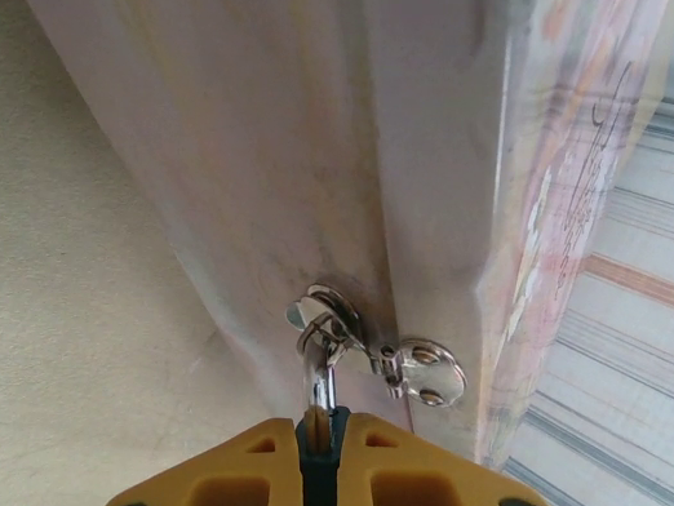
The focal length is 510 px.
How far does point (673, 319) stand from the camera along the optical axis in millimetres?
656

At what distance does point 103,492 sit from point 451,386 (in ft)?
0.510

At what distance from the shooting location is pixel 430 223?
75 millimetres

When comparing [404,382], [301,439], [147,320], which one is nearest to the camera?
[301,439]

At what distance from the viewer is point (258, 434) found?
0.083 metres

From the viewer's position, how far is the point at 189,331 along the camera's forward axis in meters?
0.188

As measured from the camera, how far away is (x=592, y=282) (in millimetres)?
710

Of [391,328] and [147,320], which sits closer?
[391,328]

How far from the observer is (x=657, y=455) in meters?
0.612

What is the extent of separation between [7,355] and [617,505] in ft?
2.282

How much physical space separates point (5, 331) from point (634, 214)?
2.554 ft

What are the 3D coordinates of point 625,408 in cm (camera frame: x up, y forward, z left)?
(-19.6, 64.2, -36.3)

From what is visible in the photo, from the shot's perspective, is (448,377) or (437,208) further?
(448,377)

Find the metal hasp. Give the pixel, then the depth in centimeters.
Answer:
(422,371), 10.2 centimeters

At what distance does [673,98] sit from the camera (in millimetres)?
740

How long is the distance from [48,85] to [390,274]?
0.313 ft

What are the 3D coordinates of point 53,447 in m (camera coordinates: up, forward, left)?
(-0.064, 0.160, 0.094)

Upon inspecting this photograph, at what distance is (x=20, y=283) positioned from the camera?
0.131m
